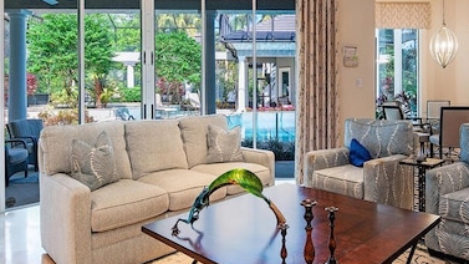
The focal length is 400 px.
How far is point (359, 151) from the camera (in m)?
3.787
